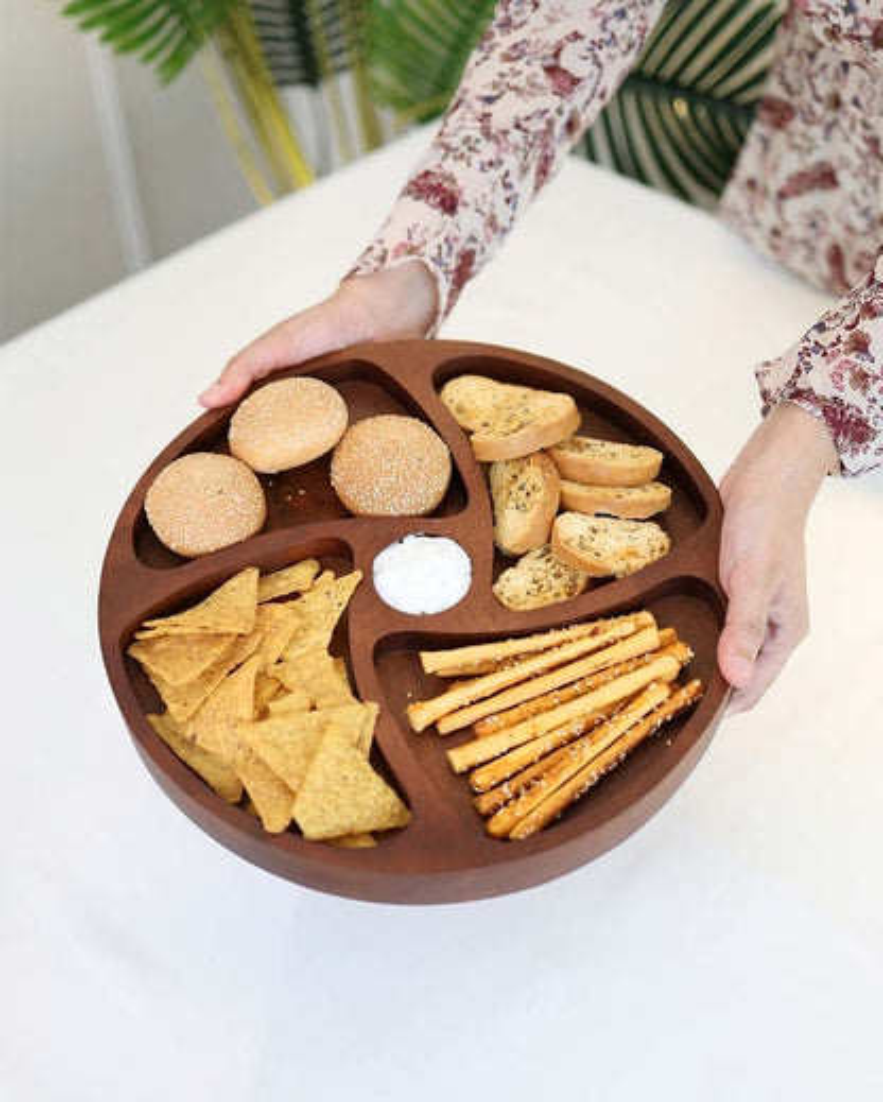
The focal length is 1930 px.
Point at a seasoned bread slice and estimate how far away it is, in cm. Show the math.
Position in the image: (508, 417)
Opposite edges: (444, 404), (578, 427)
Size in the image = √((578 - 444)² + (427 - 404)²) = 136 px
Actual size ≈ 7.7 cm
Depth = focal length × actual size / size in the image = 1930 × 7.7 / 136 = 109.3 cm
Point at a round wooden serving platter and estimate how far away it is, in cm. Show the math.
Position in the image: (397, 638)
Opposite edges: (100, 629), (716, 633)
Size in the image = √((716 - 100)² + (633 - 629)²) = 616 px
Actual size ≈ 32.1 cm
Depth = focal length × actual size / size in the image = 1930 × 32.1 / 616 = 100.6 cm
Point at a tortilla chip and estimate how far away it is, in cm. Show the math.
Position in the image: (304, 737)
Opposite edges: (253, 750), (374, 718)
Size in the image = √((374 - 253)² + (750 - 718)²) = 125 px
Actual size ≈ 6.2 cm
Depth = focal length × actual size / size in the image = 1930 × 6.2 / 125 = 95.7 cm
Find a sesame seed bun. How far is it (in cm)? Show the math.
Position in the image: (391, 468)
Opposite edges: (332, 468), (451, 468)
Size in the image = 451 - 332 = 119 px
Actual size ≈ 6.6 cm
Depth = focal length × actual size / size in the image = 1930 × 6.6 / 119 = 107.0 cm
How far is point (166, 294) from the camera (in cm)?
140.9
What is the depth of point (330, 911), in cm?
103.3
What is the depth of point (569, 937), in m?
1.022
